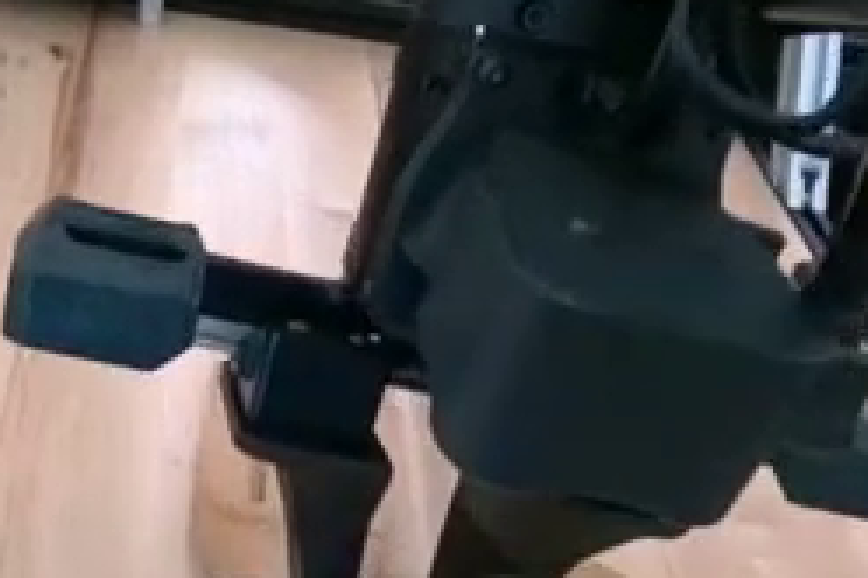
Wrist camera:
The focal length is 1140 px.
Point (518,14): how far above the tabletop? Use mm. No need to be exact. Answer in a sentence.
It's 176 millimetres up.

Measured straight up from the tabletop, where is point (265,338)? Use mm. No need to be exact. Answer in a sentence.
Its height is 117 millimetres.

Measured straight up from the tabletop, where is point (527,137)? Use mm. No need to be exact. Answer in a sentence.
Its height is 162 millimetres.

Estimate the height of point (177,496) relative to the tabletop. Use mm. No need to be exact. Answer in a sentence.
It's 0 millimetres up.

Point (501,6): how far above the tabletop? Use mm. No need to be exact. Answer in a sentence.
It's 177 millimetres up.

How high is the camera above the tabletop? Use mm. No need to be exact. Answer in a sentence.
It's 250 millimetres up.

